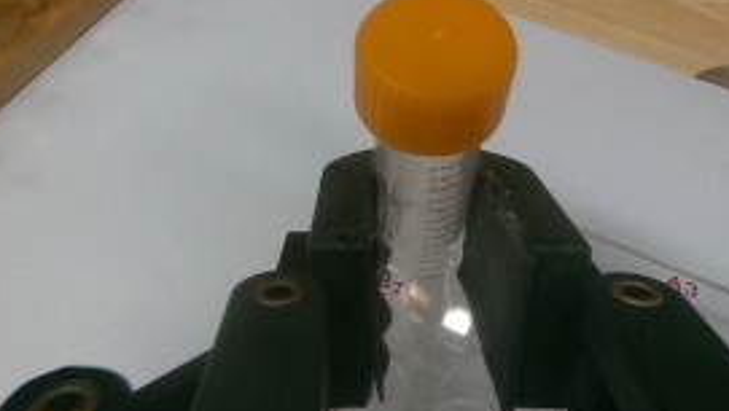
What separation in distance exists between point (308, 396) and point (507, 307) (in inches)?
1.40

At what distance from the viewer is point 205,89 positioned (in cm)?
22.7

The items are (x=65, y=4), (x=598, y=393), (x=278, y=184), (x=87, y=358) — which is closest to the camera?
(x=598, y=393)

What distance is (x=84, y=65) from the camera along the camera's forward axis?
9.27 inches

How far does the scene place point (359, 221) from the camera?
0.078 m

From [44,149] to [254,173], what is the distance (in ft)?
0.265

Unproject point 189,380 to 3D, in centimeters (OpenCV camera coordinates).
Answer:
(-2.0, 2.0, 7.0)

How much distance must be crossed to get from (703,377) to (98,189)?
197 mm

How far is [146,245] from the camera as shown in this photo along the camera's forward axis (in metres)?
0.195

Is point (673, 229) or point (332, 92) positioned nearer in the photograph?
point (673, 229)

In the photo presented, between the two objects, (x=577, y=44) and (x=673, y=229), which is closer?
(x=673, y=229)

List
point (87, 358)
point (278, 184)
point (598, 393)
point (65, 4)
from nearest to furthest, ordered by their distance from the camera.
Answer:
1. point (598, 393)
2. point (87, 358)
3. point (278, 184)
4. point (65, 4)

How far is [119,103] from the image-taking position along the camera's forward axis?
22.6 cm

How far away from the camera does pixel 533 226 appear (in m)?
0.077

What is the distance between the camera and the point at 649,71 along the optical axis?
224mm

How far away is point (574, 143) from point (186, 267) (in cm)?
14.1

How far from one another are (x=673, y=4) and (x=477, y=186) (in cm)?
23.9

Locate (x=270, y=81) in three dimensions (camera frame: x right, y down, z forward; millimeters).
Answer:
(-37, -49, 228)

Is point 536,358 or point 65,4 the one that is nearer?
point 536,358

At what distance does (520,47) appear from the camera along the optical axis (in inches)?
9.17

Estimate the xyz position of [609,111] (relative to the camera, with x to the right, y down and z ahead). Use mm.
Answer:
(91, -35, 216)

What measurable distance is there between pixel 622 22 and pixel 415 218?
228 mm

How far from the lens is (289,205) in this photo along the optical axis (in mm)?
201
